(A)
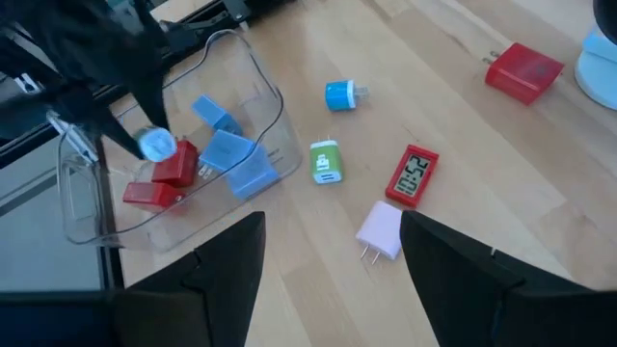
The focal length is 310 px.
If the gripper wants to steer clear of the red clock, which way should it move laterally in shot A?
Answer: left
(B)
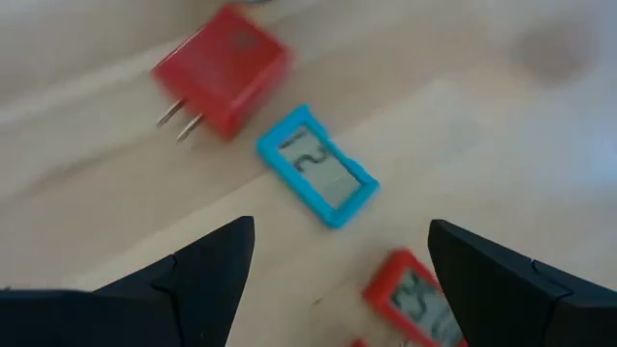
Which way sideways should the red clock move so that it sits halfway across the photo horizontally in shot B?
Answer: left
